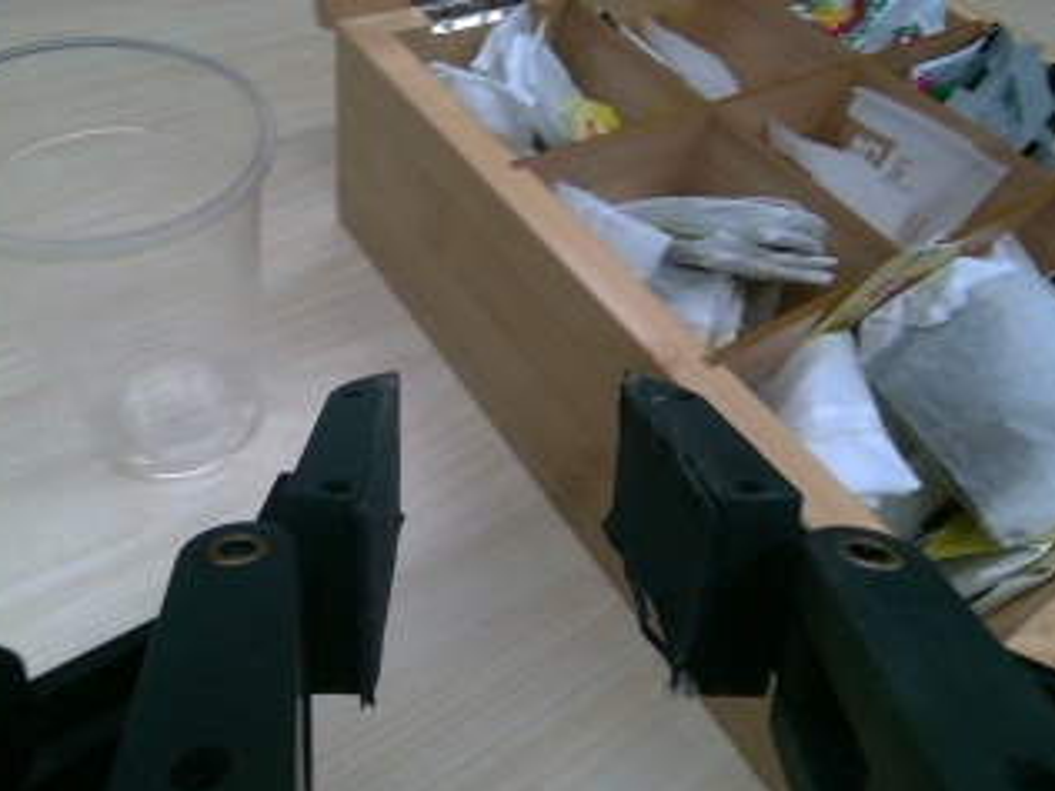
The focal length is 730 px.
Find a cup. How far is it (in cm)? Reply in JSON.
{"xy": [78, 155], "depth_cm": 17.3}
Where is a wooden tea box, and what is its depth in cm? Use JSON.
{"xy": [542, 318], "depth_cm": 17.9}
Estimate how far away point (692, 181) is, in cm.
22.2
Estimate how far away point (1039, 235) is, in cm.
20.7
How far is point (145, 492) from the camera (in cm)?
20.0
